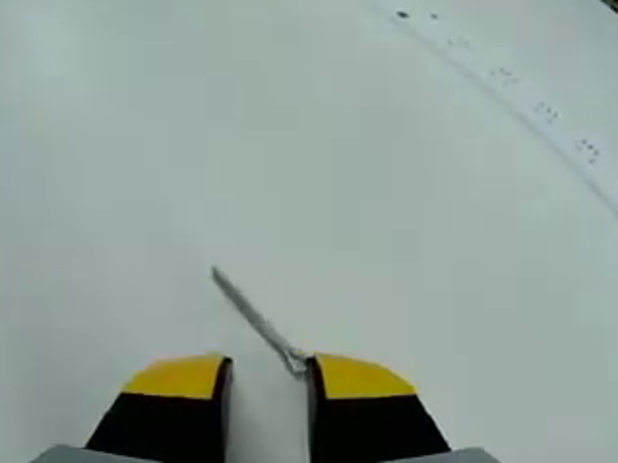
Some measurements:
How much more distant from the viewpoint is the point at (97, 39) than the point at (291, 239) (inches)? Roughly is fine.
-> 2 in
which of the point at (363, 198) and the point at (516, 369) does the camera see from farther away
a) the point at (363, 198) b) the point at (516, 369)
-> a) the point at (363, 198)
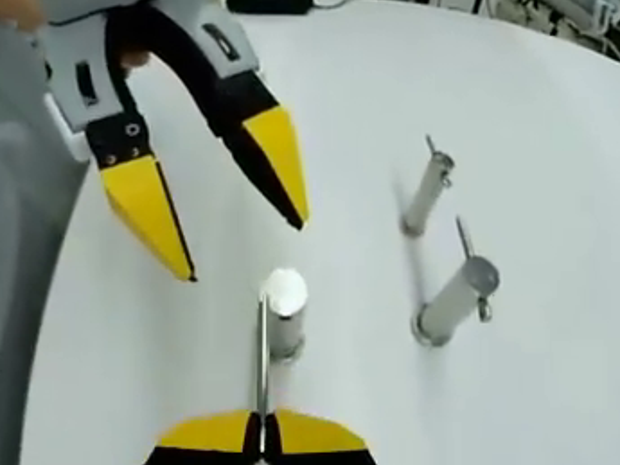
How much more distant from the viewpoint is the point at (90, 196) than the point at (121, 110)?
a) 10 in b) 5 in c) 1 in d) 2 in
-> b) 5 in
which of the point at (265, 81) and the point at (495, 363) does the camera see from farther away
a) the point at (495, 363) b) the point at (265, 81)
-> b) the point at (265, 81)
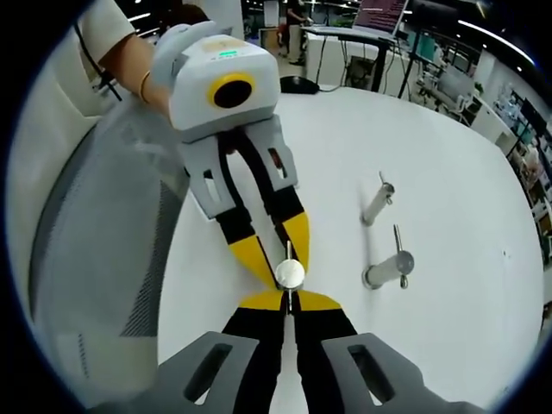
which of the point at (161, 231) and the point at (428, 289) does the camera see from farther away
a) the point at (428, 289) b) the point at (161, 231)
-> b) the point at (161, 231)
